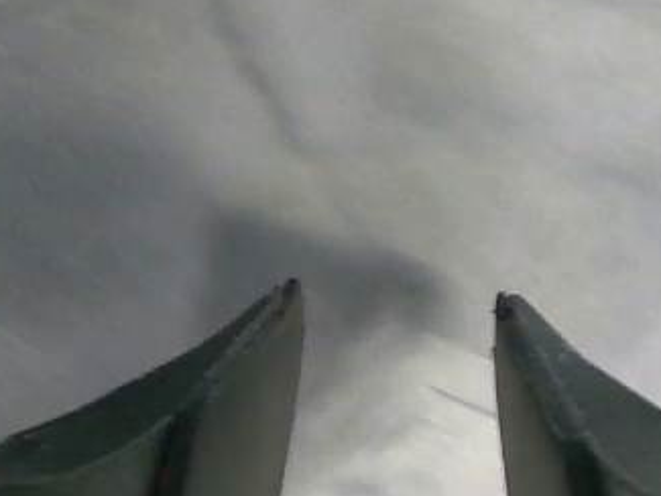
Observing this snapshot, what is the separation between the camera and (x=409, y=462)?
0.240 m

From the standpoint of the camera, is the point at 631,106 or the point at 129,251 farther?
the point at 631,106

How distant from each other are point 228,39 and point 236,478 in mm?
80

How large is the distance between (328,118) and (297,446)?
0.281 ft

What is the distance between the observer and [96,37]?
0.425 ft

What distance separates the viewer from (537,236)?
236 millimetres

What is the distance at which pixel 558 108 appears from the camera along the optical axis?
220 millimetres

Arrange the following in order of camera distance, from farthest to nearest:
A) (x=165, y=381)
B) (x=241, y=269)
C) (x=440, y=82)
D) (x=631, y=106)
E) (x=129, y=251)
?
(x=631, y=106) → (x=440, y=82) → (x=241, y=269) → (x=129, y=251) → (x=165, y=381)

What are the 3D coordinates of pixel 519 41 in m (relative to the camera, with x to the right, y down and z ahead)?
(0.050, -0.054, 0.204)

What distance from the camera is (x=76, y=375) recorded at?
0.155 meters

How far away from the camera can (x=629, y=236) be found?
263mm

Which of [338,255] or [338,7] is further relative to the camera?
[338,255]

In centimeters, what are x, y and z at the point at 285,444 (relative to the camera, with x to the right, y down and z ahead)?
(-0.7, 3.4, 14.0)

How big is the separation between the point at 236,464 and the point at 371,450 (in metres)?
0.125

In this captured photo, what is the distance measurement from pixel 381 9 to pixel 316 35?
0.064ft

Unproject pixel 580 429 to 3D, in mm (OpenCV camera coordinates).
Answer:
(26, 19, 81)

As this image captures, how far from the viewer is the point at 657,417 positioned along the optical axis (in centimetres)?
8.5

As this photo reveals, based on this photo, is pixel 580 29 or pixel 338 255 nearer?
pixel 338 255

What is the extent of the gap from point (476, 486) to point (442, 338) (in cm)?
6.9

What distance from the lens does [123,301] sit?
0.154m

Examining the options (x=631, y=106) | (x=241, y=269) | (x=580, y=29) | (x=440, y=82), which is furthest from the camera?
(x=631, y=106)

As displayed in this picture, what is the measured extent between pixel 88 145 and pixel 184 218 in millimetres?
25

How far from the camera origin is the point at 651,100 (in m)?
0.239
